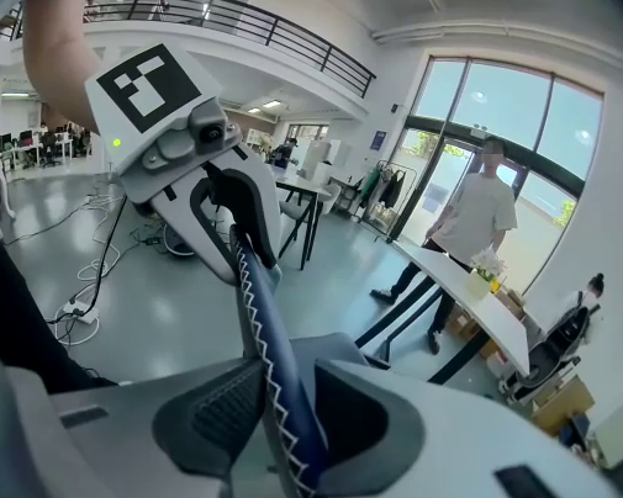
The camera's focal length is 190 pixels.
The estimated depth of the long table at [464, 290] from the camera is 0.66 m.
The camera sees the spot at [310, 257] at a depth of 2.11 m.
The actual distance between the spot at [310, 257] and the long table at [464, 290] is close to 1.59 m.
From where the picture was taken, the spot at [332, 255] is about 2.33 m away.
Measured from the camera, the spot at [267, 104] is 4.67 m away.
In camera coordinates, the spot at [408, 327] has a depth of 1.63 m.
